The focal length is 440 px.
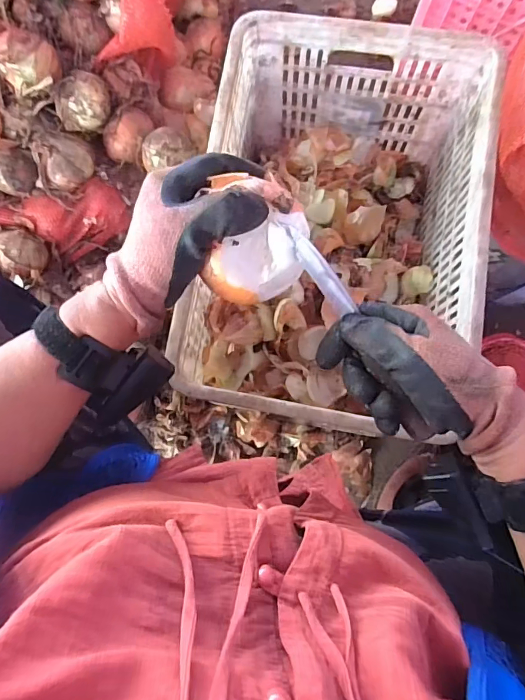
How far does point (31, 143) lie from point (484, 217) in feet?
2.082

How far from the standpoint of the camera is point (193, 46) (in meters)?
0.832

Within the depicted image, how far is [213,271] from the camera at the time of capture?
0.318 meters

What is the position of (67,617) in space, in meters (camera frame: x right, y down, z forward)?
(-0.086, 0.118, 0.187)

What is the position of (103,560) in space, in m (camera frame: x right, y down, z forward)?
(-0.080, 0.106, 0.216)

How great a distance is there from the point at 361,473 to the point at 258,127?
0.633 metres

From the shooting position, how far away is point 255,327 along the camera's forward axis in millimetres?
621

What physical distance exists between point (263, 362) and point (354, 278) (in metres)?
0.186

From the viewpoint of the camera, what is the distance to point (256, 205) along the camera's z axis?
0.294 meters

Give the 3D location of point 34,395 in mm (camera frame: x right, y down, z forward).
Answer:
(-162, 32, 305)

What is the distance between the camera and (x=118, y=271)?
0.304m

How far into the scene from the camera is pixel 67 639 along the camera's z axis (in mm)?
181

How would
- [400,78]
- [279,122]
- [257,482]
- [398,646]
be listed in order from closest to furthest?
[398,646], [257,482], [400,78], [279,122]

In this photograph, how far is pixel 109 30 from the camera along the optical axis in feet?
2.160

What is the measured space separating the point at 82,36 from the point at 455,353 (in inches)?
27.74

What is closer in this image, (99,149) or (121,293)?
(121,293)

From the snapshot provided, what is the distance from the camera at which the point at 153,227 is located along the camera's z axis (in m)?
0.292

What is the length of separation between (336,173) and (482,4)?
0.995 ft

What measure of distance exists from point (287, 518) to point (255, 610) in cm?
6.0

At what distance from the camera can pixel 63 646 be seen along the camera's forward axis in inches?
7.00

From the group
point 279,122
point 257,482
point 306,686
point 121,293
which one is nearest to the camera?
point 306,686

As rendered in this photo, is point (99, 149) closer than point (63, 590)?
No
